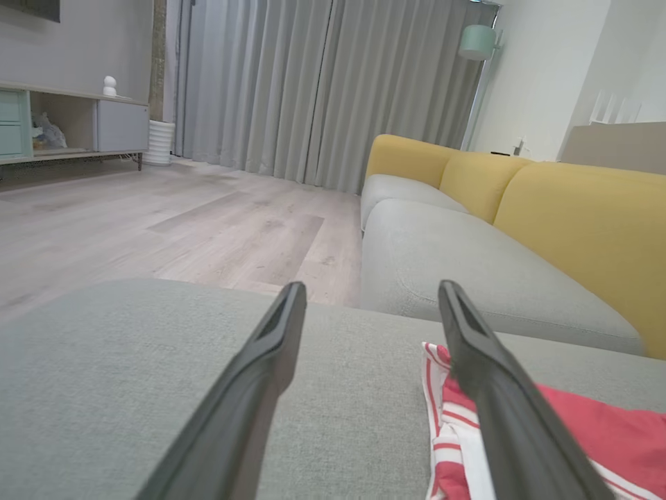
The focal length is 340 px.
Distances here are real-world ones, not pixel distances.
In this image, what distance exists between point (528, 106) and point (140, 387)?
2547 mm

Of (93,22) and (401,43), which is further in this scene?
(401,43)

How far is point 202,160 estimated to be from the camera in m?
3.711

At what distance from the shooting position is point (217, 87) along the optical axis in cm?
350.0

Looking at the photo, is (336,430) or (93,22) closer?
(336,430)

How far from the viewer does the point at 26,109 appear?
5.614ft

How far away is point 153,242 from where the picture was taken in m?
1.475

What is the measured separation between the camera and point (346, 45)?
3292 millimetres

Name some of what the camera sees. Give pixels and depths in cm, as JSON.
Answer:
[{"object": "garment", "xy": [442, 409], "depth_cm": 24.7}]

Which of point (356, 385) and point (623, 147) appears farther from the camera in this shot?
point (623, 147)

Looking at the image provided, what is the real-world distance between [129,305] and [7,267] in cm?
106.0

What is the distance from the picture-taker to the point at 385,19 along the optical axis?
10.501 ft

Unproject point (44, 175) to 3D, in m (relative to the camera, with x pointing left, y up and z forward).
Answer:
(1.672, 0.433, 2.101)

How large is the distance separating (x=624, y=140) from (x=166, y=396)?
67.31 inches

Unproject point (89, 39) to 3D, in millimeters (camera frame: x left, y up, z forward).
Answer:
(1623, 1410, 2405)

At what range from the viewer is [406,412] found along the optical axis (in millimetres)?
263

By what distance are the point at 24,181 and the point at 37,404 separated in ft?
7.453

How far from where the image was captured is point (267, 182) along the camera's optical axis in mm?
3320
